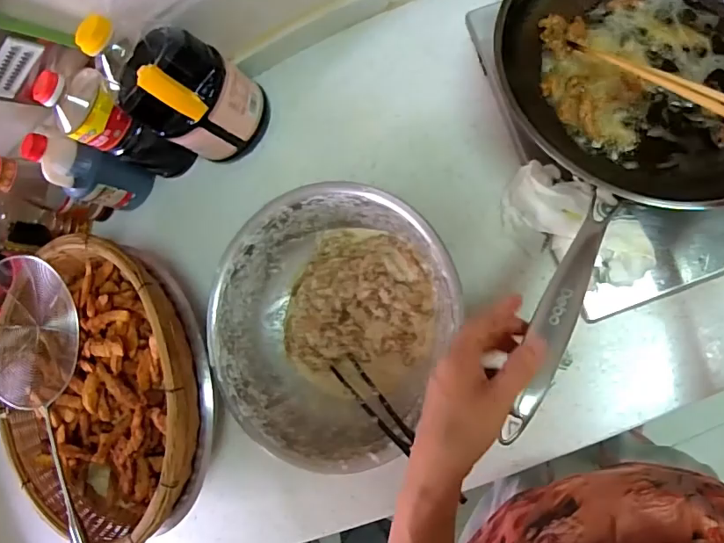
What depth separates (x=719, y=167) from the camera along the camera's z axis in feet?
1.409

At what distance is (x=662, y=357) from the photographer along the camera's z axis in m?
0.500

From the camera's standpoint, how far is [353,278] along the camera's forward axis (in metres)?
0.574

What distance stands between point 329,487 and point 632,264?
1.377 ft

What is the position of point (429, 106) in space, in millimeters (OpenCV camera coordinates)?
(67, -189, 604)

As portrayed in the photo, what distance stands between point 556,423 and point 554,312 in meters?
0.203

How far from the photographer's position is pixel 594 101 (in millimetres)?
469

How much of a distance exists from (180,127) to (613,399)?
0.560m

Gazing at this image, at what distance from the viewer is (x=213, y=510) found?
2.186 ft

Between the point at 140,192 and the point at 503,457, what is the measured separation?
22.69 inches

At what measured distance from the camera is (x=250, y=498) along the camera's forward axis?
2.120 feet

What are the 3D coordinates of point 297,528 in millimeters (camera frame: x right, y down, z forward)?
(-98, 306, 618)

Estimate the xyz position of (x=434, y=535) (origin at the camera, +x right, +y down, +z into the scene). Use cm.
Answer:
(3.8, 16.8, 31.7)

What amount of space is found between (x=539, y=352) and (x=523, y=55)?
0.298 metres

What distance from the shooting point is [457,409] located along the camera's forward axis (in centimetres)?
32.3

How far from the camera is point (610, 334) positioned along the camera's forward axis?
20.21 inches

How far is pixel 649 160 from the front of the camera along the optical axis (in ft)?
1.480
